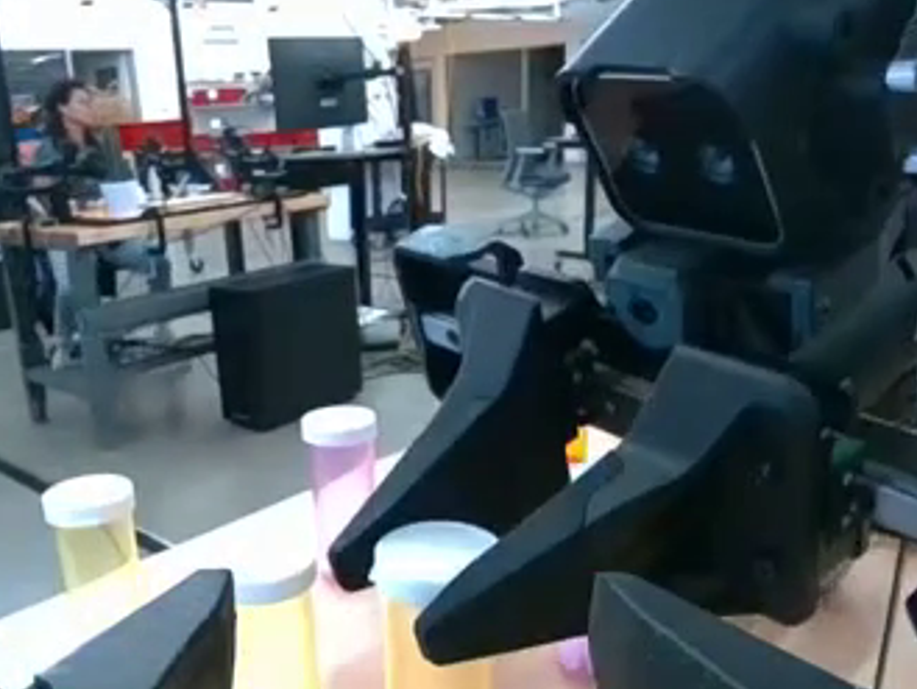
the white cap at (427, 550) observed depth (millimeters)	202
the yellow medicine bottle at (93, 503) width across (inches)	0.9
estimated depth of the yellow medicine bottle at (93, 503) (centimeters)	26.6
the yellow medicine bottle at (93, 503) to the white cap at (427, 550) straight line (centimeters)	11.3
